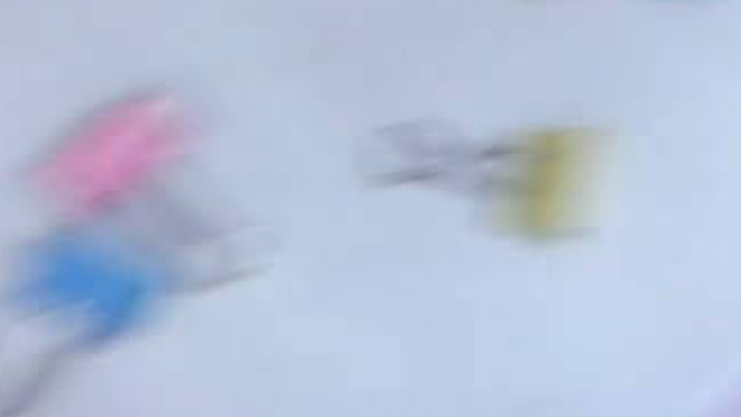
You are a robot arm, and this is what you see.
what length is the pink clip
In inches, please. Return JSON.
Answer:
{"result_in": 1.3}
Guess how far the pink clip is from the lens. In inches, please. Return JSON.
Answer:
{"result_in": 9.2}
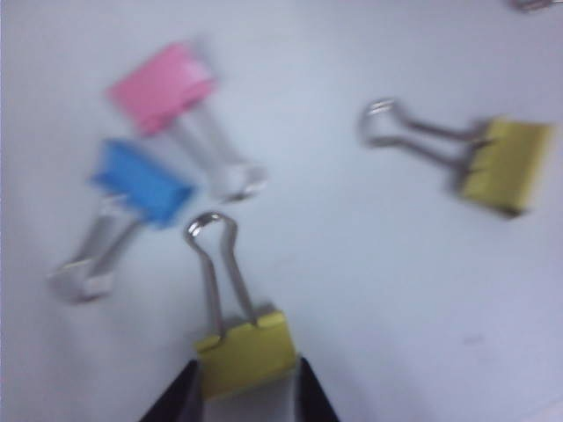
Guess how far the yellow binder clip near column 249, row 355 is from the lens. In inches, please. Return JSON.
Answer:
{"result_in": 4.2}
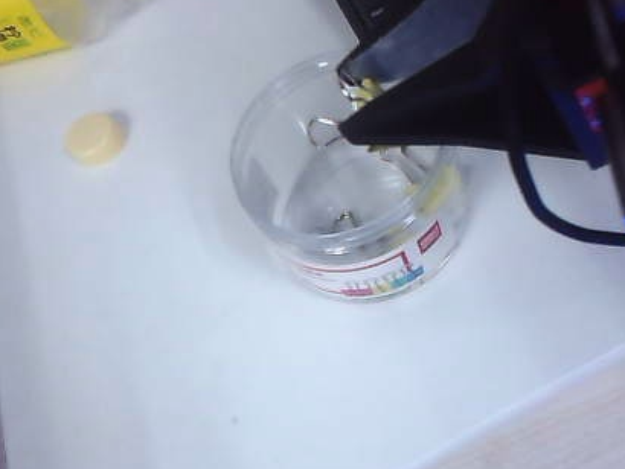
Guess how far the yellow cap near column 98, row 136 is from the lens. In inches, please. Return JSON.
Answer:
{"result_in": 16.5}
